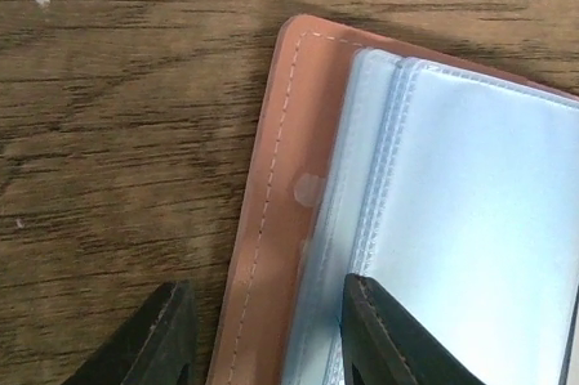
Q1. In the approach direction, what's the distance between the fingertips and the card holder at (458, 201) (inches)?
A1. roughly 0.5 in

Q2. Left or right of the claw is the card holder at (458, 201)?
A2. right

